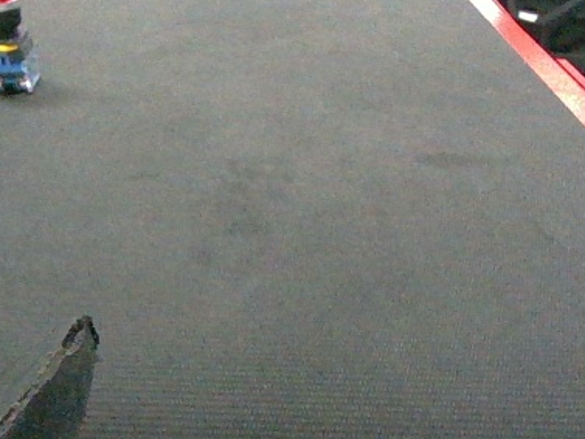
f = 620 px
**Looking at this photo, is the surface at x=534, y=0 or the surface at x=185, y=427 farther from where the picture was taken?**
The surface at x=534, y=0

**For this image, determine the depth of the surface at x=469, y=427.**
233 millimetres

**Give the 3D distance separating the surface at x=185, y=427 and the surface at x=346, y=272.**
102 millimetres

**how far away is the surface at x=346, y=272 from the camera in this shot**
289 millimetres

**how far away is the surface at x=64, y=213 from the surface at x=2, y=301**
68 millimetres

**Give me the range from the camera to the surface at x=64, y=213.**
325 millimetres

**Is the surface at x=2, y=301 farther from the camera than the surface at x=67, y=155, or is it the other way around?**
The surface at x=67, y=155

